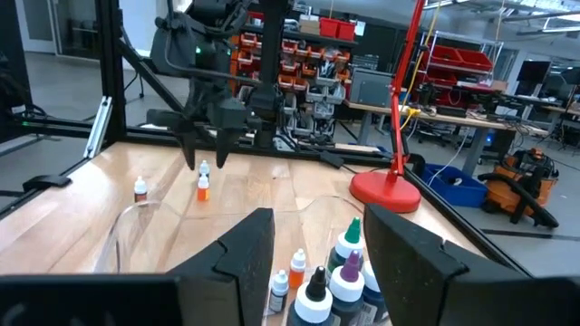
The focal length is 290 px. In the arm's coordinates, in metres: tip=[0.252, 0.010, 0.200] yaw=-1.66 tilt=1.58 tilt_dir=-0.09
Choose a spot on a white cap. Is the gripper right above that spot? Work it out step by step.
White cap: at (281, 279)
Spot straight below the gripper: below the image
Offset right in the image ≈ -0.001 m
Offset up in the image ≈ 0.149 m
Image right, in the arm's axes = (cos(yaw), sin(yaw)) = (cos(-1.66), sin(-1.66)) = (-0.089, -0.996)
Image up, in the arm's axes = (-sin(yaw), cos(yaw)) = (0.996, -0.089)
Move = offset right × image right + offset up × image up = -0.001 × (-0.089, -0.996) + 0.149 × (0.996, -0.089) = (0.148, -0.012) m
Target = tip + move = (0.252, 0.010) + (0.148, -0.012) = (0.400, -0.002) m
Distance to move = √(0.148² + (-0.012)²) = 0.148 m
Lined up (within 0.02 m)? 0.148 ≥ 0.02, so no
